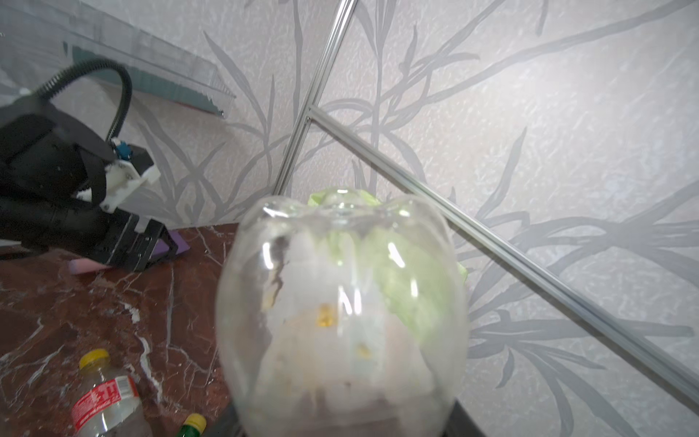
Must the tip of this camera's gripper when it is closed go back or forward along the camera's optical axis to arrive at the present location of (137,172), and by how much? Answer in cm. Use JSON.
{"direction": "forward", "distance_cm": 23.8}

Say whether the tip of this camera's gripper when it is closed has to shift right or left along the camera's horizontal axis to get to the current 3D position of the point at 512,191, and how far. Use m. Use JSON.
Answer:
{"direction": "right", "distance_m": 0.364}

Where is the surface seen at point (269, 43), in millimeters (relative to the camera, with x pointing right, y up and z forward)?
(-181, 427, 633)

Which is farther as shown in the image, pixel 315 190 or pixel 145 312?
pixel 315 190

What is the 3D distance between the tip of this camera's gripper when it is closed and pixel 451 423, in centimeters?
4.5

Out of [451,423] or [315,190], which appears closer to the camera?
[451,423]

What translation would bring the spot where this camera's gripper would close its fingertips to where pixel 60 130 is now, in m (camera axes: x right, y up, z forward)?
(-0.247, 0.125, 0.123)

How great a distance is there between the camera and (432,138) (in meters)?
0.61

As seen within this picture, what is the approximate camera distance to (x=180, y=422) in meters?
0.37

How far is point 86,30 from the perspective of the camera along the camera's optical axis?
1.375 ft

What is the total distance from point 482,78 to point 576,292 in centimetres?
43.8

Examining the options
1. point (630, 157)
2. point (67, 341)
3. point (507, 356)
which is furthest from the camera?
point (507, 356)

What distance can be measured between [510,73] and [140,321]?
2.790 feet

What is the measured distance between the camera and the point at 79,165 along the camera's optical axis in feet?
0.76

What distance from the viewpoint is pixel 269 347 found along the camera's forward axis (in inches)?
2.88

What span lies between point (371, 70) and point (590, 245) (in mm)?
620

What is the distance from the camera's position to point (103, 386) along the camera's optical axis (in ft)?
1.04

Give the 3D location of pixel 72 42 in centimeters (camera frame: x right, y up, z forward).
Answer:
(-44.8, 28.0, 41.2)

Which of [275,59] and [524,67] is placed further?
[275,59]

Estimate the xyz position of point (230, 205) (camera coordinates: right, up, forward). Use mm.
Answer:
(-378, 45, 846)

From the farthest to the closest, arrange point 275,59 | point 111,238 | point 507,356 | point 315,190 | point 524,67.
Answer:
point 315,190
point 275,59
point 507,356
point 524,67
point 111,238

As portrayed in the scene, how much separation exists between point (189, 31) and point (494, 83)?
0.65 m

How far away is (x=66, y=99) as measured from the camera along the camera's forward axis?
0.45 meters

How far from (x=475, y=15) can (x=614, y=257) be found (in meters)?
0.52

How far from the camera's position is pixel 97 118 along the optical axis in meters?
0.49

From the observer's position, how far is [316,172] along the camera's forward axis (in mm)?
838

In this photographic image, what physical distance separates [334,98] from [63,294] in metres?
0.75
